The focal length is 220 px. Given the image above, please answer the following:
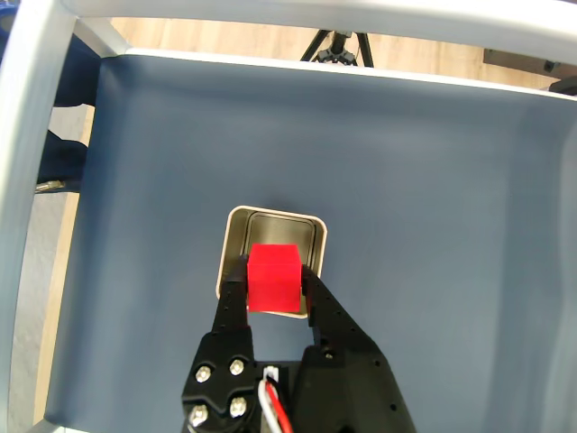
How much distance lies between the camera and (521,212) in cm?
24.2

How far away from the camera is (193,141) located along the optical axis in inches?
10.09

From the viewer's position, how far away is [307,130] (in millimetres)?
254

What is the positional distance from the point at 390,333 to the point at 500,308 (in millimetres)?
118

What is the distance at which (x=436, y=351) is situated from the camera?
236 millimetres

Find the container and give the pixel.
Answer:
(270, 225)

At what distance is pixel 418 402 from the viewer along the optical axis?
0.760 ft

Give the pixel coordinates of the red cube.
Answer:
(273, 279)

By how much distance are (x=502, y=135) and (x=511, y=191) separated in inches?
2.47

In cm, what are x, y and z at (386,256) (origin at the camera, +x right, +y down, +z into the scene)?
(11.8, 4.6, 25.1)

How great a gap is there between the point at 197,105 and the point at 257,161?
94mm

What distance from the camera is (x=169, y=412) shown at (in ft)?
0.813

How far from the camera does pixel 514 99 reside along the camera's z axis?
0.236 m

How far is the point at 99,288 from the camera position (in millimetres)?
257

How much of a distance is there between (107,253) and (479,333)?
419 mm

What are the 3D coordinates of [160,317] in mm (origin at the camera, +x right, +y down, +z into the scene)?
(-139, 116, 255)
